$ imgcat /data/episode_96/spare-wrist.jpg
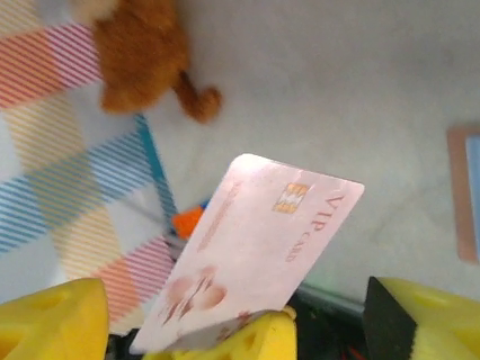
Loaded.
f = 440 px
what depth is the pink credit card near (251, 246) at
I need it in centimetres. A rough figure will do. Somewhere near 14cm.
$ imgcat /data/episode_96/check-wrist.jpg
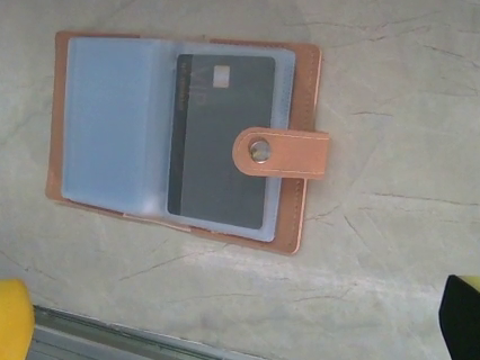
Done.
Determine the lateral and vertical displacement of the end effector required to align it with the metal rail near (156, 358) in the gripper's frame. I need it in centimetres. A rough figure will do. Shift 4cm left and 16cm down.
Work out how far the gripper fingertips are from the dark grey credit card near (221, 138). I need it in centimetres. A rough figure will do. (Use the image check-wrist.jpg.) That's about 14cm.
